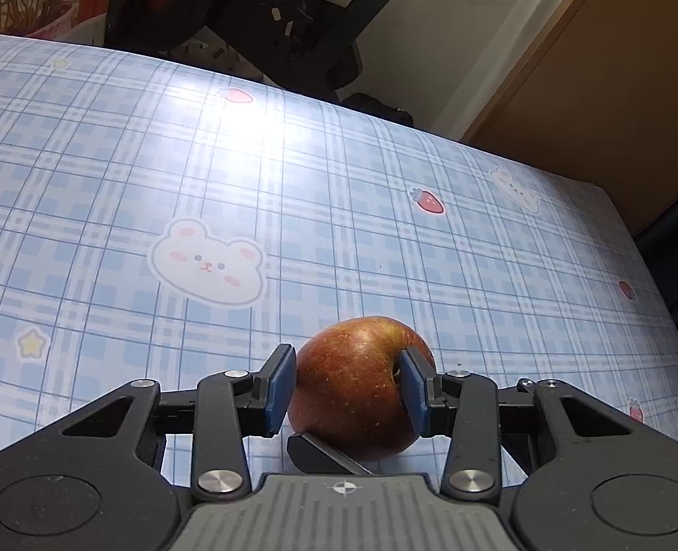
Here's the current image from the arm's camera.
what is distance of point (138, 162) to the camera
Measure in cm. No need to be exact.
25 cm

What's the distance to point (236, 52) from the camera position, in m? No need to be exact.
1.01 m

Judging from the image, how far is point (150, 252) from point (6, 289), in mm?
86 mm

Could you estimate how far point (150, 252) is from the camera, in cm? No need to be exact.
22 cm

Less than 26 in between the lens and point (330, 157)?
yep

